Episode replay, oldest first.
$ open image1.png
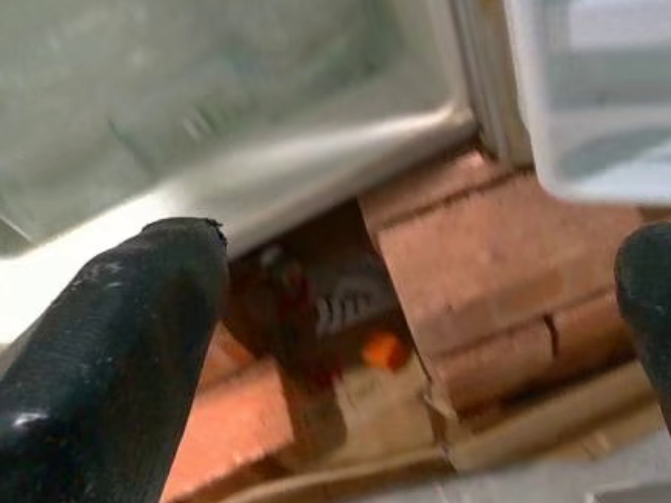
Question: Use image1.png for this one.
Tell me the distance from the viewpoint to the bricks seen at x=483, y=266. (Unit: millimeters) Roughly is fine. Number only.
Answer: 455

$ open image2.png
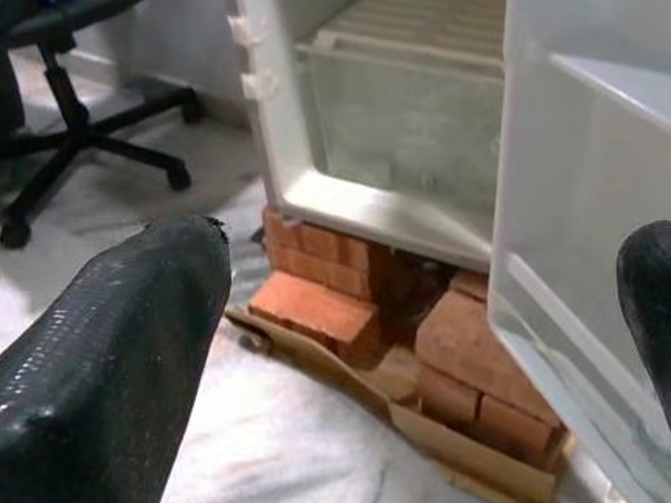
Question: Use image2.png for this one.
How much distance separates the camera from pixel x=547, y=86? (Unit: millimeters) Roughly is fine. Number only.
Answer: 501

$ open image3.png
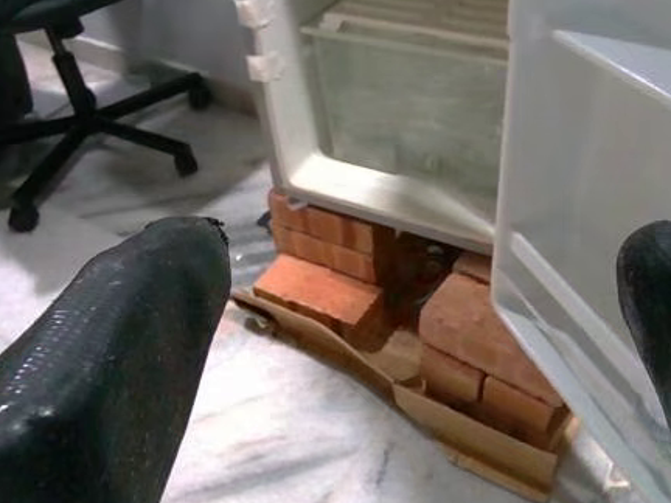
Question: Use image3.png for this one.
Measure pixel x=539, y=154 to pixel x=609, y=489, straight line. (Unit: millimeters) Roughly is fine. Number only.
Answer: 535

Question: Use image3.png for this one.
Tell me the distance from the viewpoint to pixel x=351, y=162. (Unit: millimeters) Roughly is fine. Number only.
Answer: 1029

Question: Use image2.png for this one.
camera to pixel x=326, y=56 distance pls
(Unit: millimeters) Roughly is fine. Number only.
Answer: 892

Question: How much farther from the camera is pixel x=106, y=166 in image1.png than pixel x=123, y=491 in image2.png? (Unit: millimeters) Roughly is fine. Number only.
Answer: 456

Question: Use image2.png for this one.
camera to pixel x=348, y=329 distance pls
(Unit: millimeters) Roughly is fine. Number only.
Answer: 1024

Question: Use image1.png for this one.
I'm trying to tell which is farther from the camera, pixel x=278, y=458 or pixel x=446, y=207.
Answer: pixel x=278, y=458

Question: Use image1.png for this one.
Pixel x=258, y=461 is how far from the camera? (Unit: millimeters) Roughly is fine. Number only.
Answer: 575

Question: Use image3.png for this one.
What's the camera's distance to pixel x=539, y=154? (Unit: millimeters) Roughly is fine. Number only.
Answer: 561

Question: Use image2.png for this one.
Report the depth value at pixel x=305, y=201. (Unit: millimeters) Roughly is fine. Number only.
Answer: 1001

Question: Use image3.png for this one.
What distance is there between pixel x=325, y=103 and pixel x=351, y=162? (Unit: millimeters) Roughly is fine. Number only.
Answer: 108

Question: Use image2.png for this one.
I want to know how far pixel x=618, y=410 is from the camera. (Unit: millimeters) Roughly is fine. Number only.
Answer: 547

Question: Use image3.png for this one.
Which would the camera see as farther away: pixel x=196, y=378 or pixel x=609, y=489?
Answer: pixel x=609, y=489

